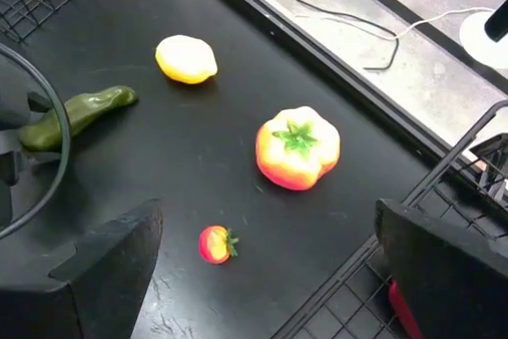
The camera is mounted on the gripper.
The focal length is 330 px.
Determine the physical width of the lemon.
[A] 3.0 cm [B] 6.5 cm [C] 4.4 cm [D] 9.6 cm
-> [B]
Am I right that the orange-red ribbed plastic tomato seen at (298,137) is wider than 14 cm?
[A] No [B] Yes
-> [A]
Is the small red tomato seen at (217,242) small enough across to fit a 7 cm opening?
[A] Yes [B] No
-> [A]
